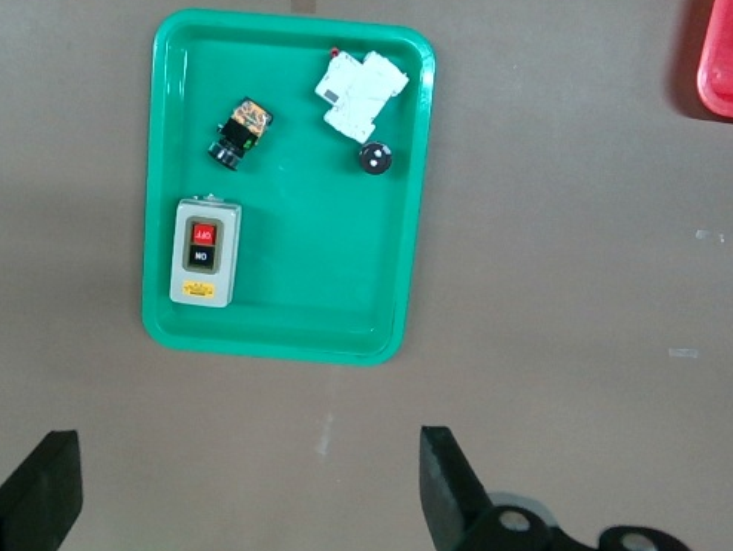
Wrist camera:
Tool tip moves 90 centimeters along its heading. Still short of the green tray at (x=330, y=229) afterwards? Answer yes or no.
No.
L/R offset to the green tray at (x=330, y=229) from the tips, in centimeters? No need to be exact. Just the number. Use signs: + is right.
+5
